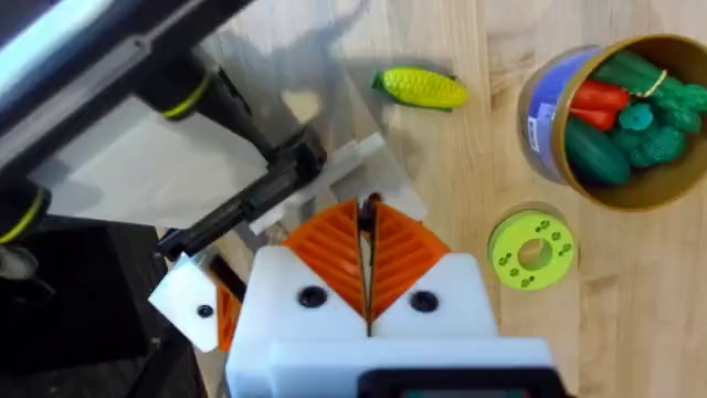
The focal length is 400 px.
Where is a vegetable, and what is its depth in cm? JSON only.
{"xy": [420, 90], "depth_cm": 36.2}
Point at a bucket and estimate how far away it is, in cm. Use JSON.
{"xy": [542, 122], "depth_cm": 34.2}
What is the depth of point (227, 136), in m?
0.180
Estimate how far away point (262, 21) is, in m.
0.370
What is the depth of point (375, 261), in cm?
16.6
